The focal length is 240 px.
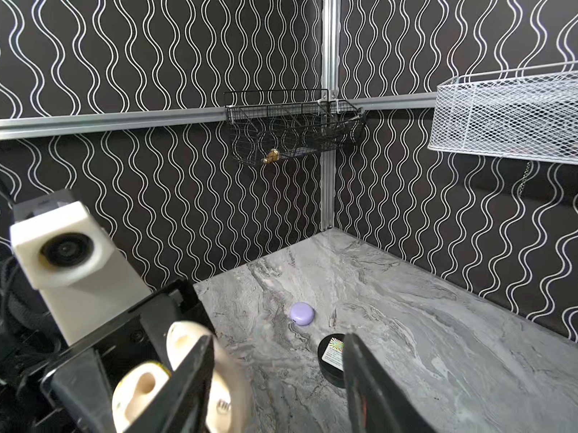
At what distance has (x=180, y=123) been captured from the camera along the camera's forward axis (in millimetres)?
528

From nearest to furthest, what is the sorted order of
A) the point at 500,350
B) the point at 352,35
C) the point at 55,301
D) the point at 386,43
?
the point at 55,301, the point at 500,350, the point at 386,43, the point at 352,35

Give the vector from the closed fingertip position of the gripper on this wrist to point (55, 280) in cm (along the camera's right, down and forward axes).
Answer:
(-11.4, -1.9, 2.1)

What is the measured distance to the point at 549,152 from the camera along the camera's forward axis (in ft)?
1.153

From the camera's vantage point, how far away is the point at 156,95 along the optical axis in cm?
50.9

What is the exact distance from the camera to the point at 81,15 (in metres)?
0.405

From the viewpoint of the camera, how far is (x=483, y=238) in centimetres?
56.3

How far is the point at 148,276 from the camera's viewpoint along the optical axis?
24.01 inches

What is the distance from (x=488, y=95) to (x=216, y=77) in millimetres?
544

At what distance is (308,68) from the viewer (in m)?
0.725

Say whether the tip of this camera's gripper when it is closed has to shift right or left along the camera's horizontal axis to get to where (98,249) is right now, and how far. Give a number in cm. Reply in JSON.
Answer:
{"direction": "left", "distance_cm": 10.0}

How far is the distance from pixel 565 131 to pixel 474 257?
31.8 centimetres

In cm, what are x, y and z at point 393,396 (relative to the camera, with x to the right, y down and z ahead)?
(2.8, 4.5, 6.6)

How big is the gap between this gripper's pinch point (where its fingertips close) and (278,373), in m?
0.372

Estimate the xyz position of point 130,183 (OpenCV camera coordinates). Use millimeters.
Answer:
(-356, -69, 528)

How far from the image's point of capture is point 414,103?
0.581 metres

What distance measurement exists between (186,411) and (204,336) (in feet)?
0.084

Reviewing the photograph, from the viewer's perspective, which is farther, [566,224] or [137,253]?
[137,253]

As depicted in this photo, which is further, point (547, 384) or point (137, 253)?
point (137, 253)

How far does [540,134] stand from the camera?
0.359 meters

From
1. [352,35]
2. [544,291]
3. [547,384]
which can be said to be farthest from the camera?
[352,35]

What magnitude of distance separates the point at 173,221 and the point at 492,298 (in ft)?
2.558

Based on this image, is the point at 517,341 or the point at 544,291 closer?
the point at 517,341

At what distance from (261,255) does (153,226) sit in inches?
13.64

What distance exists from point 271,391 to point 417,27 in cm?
75.9

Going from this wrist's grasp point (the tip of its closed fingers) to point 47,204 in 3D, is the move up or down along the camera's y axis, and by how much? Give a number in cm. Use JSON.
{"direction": "up", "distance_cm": 5.5}

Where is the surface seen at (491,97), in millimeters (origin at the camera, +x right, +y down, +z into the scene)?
(328, -180, 402)
